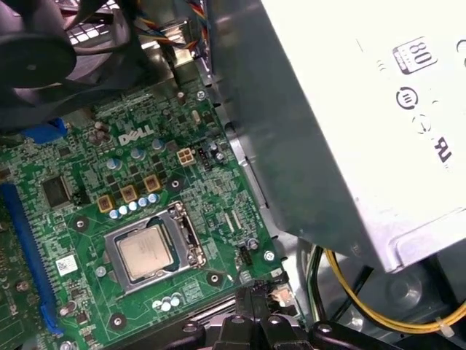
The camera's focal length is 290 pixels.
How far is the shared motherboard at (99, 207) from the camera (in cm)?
21.4
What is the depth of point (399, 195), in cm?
7.7
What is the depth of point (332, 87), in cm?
8.0
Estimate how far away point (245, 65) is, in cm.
12.7
